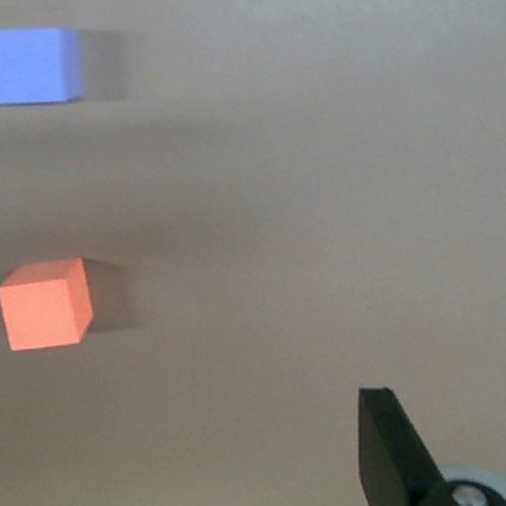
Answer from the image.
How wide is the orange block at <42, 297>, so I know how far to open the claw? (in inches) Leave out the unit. 3.1
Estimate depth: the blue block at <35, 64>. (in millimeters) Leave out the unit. 541
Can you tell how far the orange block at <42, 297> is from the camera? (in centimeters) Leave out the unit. 58.0
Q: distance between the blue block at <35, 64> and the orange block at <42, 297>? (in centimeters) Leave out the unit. 20.1
